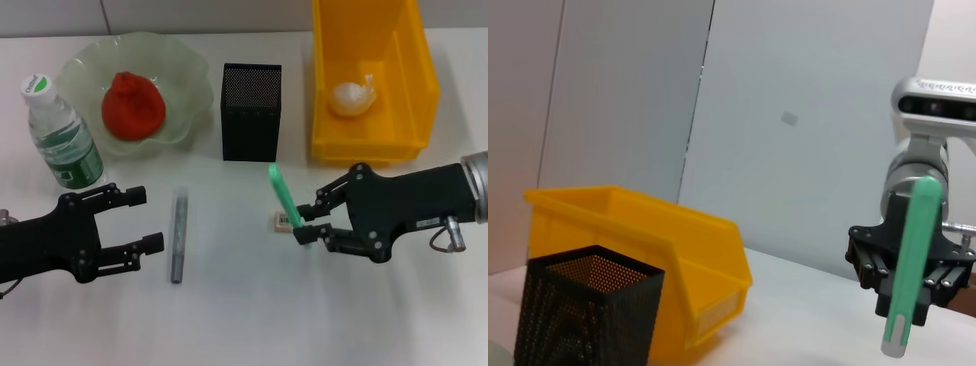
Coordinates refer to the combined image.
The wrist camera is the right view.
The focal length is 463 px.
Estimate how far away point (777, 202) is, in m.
0.928
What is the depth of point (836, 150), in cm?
88.6
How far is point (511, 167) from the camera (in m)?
0.553
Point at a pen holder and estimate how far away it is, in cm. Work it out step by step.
Location: (588, 313)
Endpoints: (521, 305), (659, 305)
Size in pixels = 659 - 521 = 138 px
Actual size ≈ 9.9 cm
Distance = focal length * actual size / size in pixels = 463 * 9.9 / 138 = 33.2 cm
